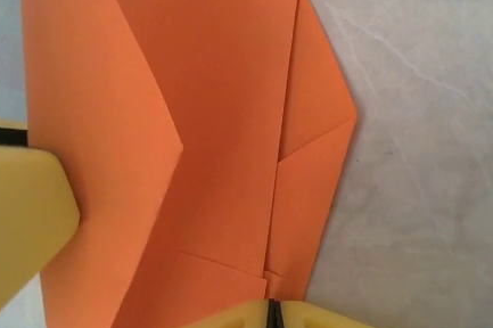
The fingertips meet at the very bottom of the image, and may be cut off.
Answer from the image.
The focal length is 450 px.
offset from gripper axis to the paper plane near x=196, y=50 - Left 0.6in, up 2.1in
TCP to the paper plane near x=196, y=50 along tool axis - 0.4in
